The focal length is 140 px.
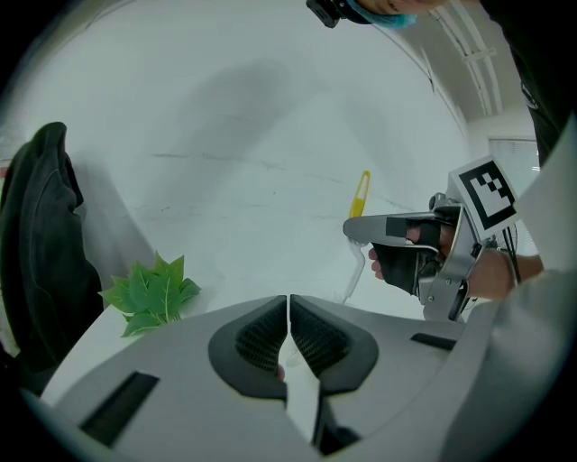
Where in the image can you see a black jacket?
[41, 235]

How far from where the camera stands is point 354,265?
0.477 meters

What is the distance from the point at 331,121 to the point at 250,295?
582 millimetres

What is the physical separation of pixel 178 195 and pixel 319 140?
0.400 meters

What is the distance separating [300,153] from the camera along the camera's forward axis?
1.091 feet

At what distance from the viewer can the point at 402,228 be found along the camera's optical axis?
11.2cm

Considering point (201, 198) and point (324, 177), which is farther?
point (324, 177)

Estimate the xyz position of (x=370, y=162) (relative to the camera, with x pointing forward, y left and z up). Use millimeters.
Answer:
(395, -282, 230)

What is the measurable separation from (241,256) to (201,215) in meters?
0.151

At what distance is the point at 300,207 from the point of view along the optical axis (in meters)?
0.368

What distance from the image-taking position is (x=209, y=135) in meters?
0.266

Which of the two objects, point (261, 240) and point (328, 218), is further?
point (328, 218)

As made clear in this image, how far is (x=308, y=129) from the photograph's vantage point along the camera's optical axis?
1.050ft

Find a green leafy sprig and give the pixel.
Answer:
(152, 293)

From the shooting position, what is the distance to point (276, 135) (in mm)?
306

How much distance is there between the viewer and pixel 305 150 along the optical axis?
333mm

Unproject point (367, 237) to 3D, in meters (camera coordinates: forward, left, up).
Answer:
(0.145, -0.092, -0.009)

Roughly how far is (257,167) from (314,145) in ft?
0.549

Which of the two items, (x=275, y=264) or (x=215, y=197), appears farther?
(x=275, y=264)
